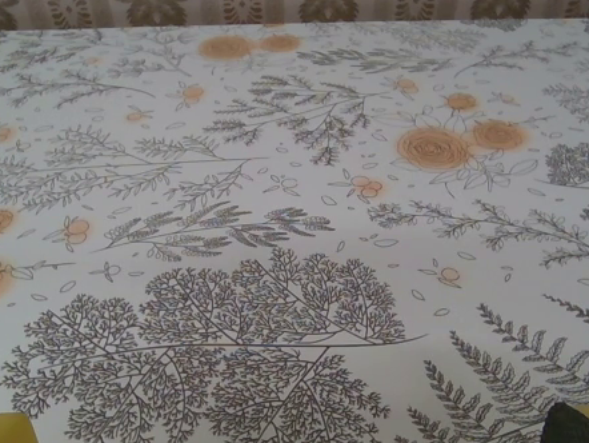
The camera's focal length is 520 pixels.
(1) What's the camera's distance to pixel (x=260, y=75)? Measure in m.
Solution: About 0.357m from the camera.
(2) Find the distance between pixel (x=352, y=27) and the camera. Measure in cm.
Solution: About 41.0cm.
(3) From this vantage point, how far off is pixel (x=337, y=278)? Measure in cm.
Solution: Maybe 22.7cm.
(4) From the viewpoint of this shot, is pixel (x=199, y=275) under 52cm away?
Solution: Yes
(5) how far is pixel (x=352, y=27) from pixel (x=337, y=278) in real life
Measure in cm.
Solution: Just about 25.5cm.
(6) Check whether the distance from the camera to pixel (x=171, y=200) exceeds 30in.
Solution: No
